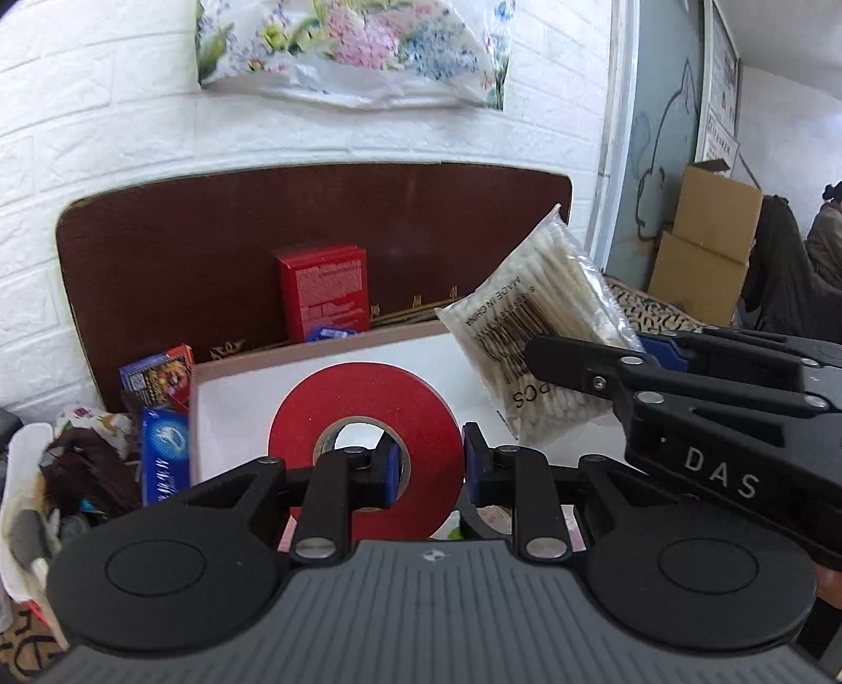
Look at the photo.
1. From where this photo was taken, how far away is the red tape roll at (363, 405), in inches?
4.3 inches.
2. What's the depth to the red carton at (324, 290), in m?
0.398 meters.
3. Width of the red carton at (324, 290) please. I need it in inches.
3.8 inches.
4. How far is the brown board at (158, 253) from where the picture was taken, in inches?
11.7 inches.
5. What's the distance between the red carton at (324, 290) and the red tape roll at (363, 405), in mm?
312 millimeters.
